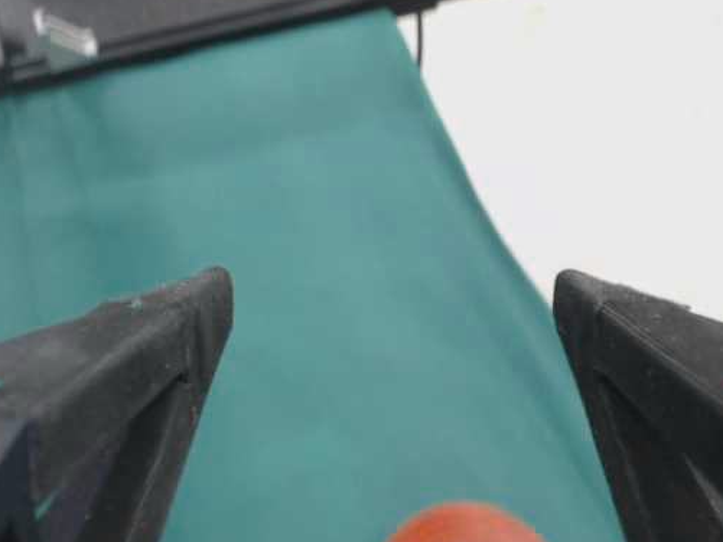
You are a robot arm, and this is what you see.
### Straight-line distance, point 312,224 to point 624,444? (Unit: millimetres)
Approx. 363 millimetres.

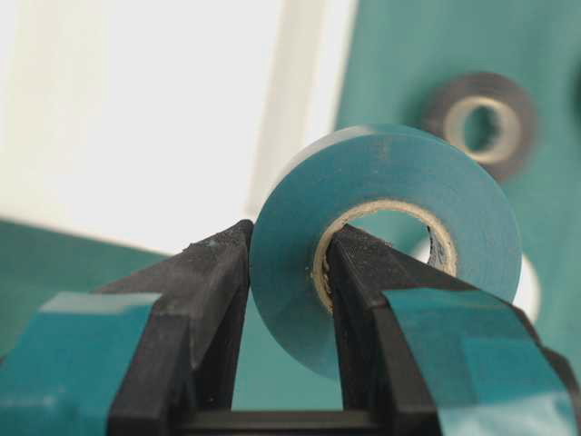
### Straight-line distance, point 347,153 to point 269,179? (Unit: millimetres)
Approx. 232 millimetres.

